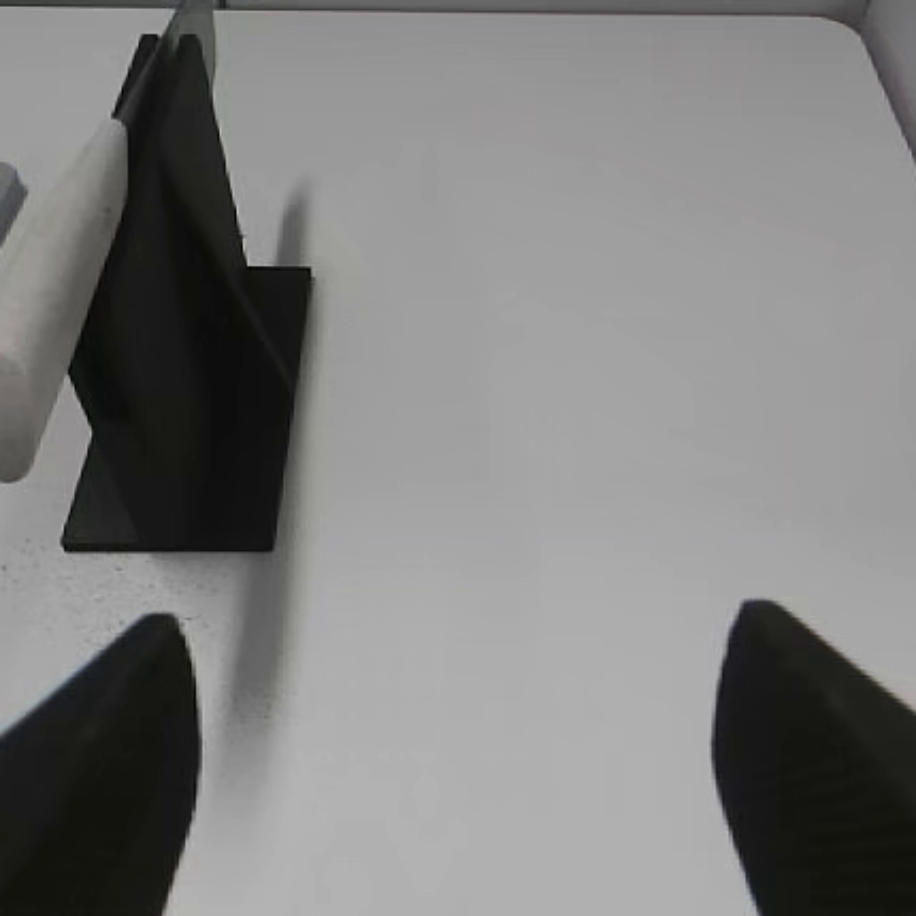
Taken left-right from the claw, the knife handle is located 101 millimeters left.
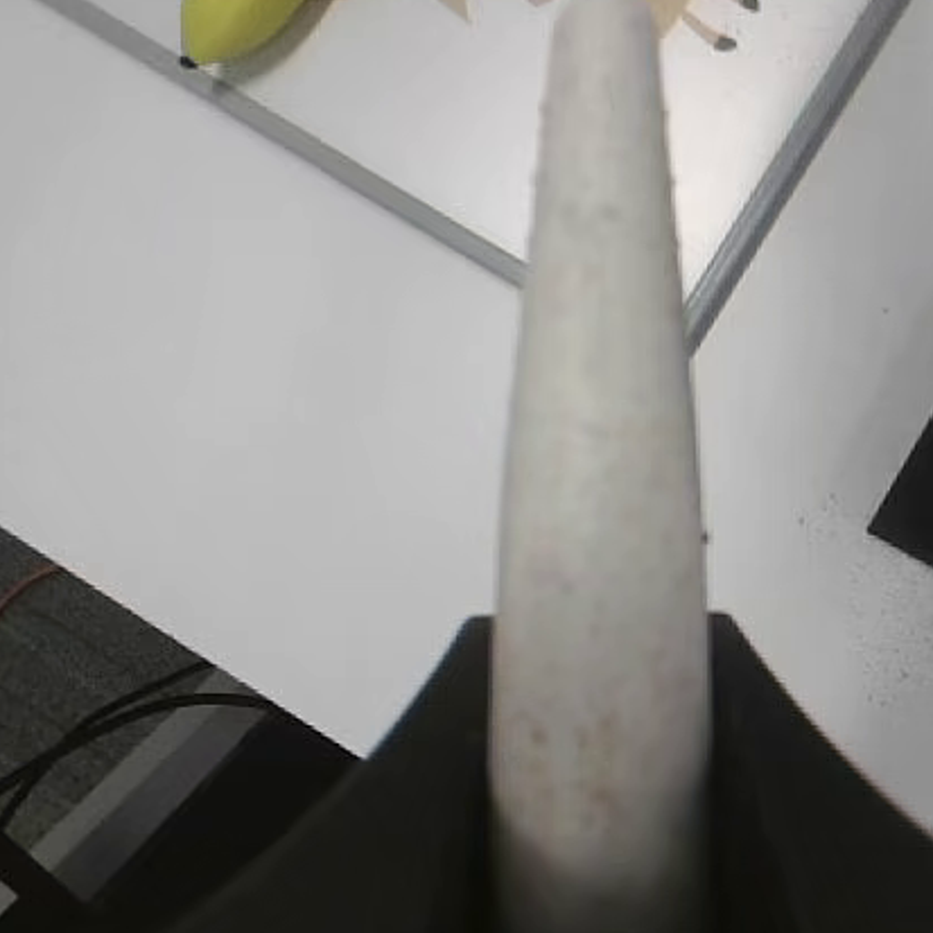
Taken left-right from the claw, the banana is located 120 millimeters left.
